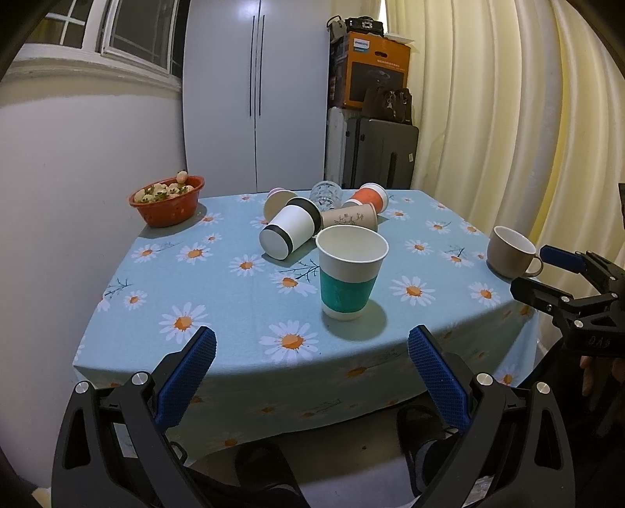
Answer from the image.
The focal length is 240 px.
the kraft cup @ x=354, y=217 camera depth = 0.385 m
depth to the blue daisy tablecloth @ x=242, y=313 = 0.275 m
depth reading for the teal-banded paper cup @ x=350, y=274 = 0.227 m
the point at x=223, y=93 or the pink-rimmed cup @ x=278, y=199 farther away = the point at x=223, y=93
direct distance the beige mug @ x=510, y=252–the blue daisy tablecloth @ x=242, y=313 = 0.433 m
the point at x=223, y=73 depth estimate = 1.149 m
